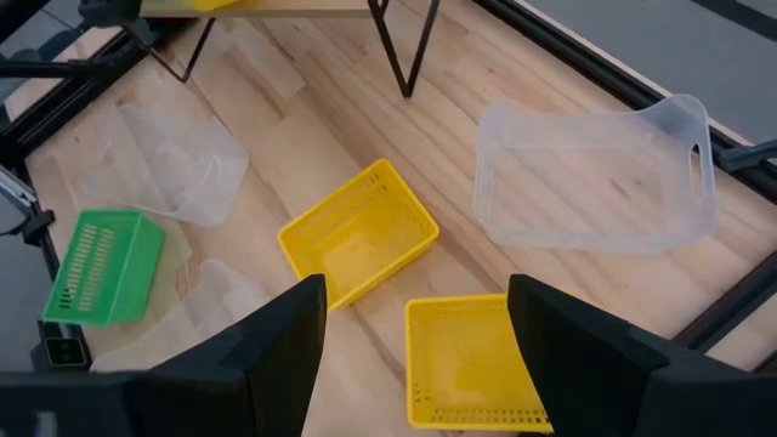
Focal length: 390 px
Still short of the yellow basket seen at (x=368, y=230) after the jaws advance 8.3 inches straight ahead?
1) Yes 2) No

1

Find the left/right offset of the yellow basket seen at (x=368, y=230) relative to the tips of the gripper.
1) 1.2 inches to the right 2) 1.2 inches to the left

2

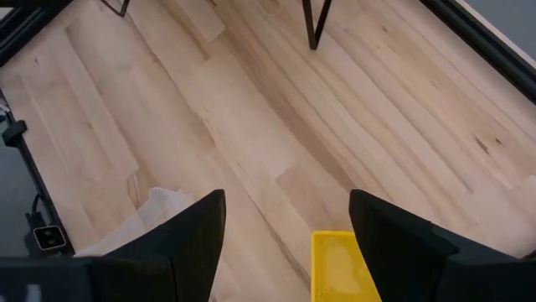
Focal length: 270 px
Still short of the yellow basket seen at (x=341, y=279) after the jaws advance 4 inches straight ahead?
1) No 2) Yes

2

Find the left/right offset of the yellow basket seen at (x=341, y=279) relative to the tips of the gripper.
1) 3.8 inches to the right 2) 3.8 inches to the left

1

